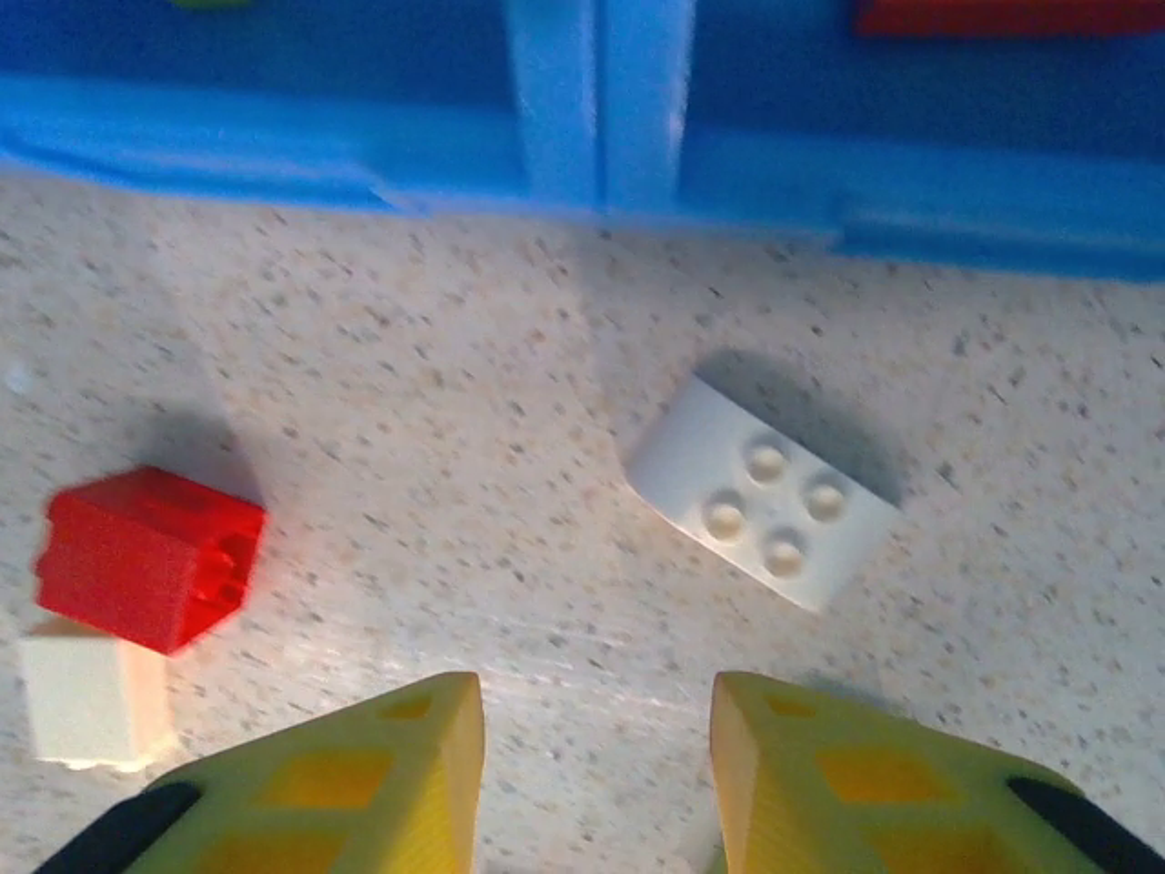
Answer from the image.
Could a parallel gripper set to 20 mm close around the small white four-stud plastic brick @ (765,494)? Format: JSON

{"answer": false}

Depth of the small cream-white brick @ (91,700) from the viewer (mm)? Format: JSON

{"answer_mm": 197}

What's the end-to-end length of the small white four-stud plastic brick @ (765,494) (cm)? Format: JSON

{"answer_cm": 6.0}

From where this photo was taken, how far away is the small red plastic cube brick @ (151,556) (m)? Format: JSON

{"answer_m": 0.170}

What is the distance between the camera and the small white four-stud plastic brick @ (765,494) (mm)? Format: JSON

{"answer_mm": 163}

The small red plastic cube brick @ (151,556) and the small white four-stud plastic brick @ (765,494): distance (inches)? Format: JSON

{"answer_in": 5.8}

